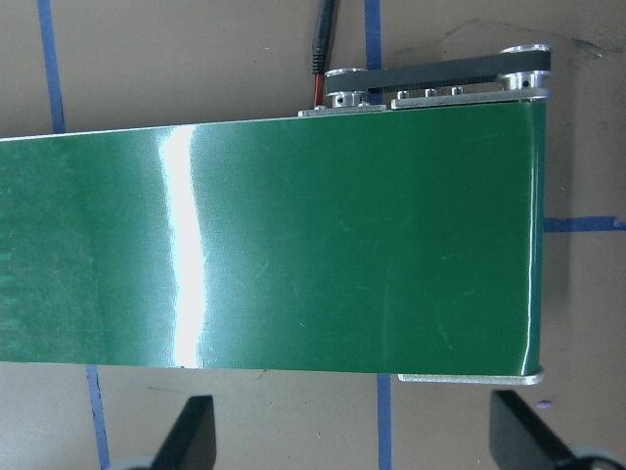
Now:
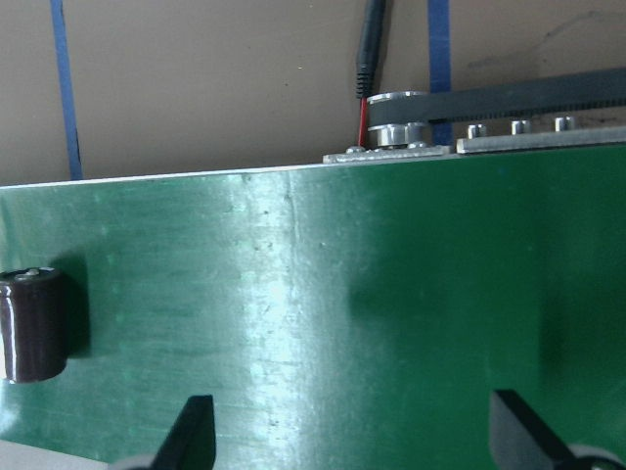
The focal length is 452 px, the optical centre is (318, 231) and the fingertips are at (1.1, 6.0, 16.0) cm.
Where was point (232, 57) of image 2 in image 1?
[209, 37]
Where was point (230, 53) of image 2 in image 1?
[207, 33]
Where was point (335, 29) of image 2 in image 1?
[295, 20]
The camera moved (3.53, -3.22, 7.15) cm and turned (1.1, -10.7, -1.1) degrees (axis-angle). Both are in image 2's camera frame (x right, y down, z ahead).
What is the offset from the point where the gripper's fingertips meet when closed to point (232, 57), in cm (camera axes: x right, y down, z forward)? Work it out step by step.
Same point in image 1: (209, 37)
Lens distortion: small
Without the rotation = (209, 37) rotated by (-1.1, 10.7, 1.1) degrees = (299, 51)
Parallax in x = 299 - 232 = 67 px
Pixels from centre = 299 - 318 = -19 px
Depth = (focal length * move right - pixels from centre * move ahead) / parallax = (452 * 3.53 - (-19) * 7.15) / 67 = (1595.56 - (-135.85)) / 67 = 1731.41 / 67 = 25.8 cm
Right of the camera = (x - centre x) * depth / focal length = (232 - 318) * 25.8 / 452 = -4.9 cm
Down from the camera = (y - centre y) * depth / focal length = (57 - 231) * 25.8 / 452 = -9.9 cm
Offset = (right, down, depth) - fingertips = (-4.9, -9.9, 25.8) - (1.1, 6.0, 16.0) = (-6.0, -15.9, 9.8) cm
Would the fingertips close on that exact spot? no
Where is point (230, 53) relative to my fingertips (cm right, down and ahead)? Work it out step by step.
Same point in image 1: (207, 33)
Lens distortion: small
Without the rotation = (207, 33) rotated by (-1.1, 10.7, 1.1) degrees = (298, 47)
Parallax in x = 298 - 230 = 68 px
Pixels from centre = 298 - 318 = -20 px
Depth = (focal length * move right - pixels from centre * move ahead) / parallax = (452 * 3.53 - (-20) * 7.15) / 68 = (1595.56 - (-143)) / 68 = 1738.56 / 68 = 25.6 cm
Right of the camera = (x - centre x) * depth / focal length = (230 - 318) * 25.6 / 452 = -5.0 cm
Down from the camera = (y - centre y) * depth / focal length = (53 - 231) * 25.6 / 452 = -10.1 cm
Offset = (right, down, depth) - fingertips = (-5.0, -10.1, 25.6) - (1.1, 6.0, 16.0) = (-6.1, -16.1, 9.6) cm
Would the fingertips close on that exact spot? no
